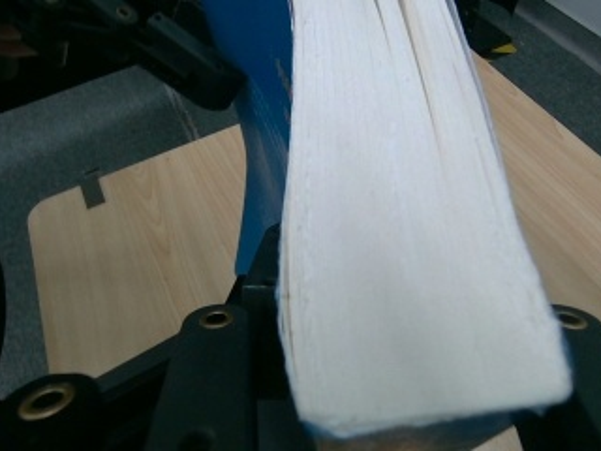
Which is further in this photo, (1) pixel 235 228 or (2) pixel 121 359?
(1) pixel 235 228

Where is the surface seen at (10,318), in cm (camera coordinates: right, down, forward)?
(-72.8, 23.5, 108.5)

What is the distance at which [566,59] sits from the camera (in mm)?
1390

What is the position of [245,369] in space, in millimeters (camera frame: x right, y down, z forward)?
(-8, 21, 61)

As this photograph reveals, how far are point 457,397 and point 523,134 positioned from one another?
0.49 metres

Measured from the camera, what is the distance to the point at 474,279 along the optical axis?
2.60 inches

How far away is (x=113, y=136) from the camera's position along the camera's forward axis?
1407mm

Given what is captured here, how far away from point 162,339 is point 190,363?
0.34 metres

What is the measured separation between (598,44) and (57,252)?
1.70 m

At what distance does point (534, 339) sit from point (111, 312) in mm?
404

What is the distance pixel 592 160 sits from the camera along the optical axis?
0.43 metres

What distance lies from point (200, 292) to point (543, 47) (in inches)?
63.36

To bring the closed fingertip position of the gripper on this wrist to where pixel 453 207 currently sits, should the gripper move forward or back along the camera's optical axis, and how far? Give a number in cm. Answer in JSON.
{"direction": "back", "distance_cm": 4.0}

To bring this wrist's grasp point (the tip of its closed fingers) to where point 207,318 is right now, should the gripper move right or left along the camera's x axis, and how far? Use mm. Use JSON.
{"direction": "left", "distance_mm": 35}

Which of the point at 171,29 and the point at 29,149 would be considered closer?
the point at 171,29

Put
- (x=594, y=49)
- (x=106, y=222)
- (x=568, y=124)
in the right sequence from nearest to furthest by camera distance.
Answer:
(x=106, y=222), (x=568, y=124), (x=594, y=49)

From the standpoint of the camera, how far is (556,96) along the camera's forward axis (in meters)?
1.30

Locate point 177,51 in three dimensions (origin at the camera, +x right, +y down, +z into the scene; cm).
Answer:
(-4.6, -6.6, 15.8)

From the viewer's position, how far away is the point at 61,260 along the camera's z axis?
1.430 ft

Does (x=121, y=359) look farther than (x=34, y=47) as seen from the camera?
Yes

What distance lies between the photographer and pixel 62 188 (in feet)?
4.28

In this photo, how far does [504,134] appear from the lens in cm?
46.5

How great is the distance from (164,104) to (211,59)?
4.668ft

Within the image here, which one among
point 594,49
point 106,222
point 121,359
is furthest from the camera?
point 594,49

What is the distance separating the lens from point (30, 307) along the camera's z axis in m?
1.09

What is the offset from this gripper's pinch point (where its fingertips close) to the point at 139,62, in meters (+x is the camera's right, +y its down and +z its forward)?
(-0.081, -0.070, 0.054)

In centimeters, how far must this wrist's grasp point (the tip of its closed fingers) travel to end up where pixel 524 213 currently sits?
36.5
